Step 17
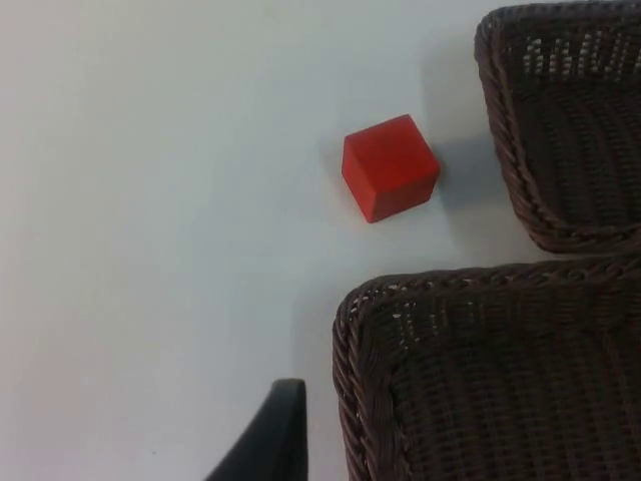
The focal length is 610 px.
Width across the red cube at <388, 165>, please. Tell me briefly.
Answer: I'd estimate 6.6 cm.
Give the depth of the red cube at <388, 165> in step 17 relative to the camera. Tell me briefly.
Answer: Its depth is about 40.9 cm.
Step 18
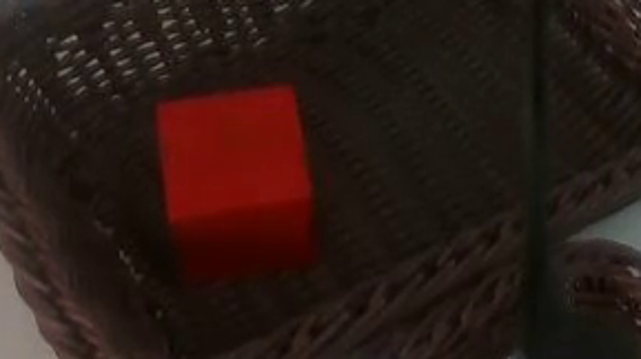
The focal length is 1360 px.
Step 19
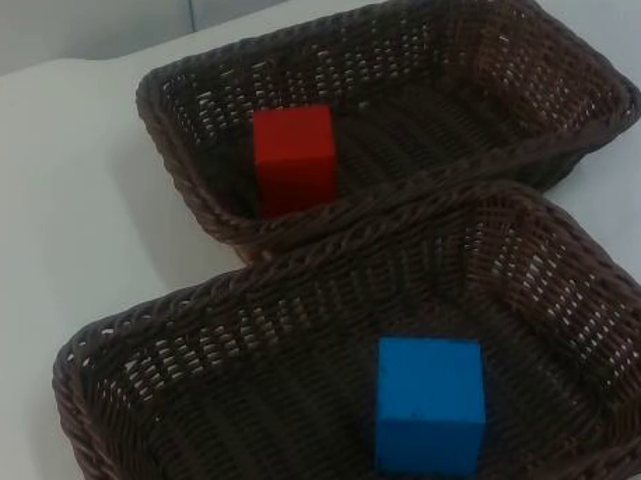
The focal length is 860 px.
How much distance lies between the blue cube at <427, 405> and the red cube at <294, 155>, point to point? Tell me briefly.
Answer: Straight line: 19.4 cm.
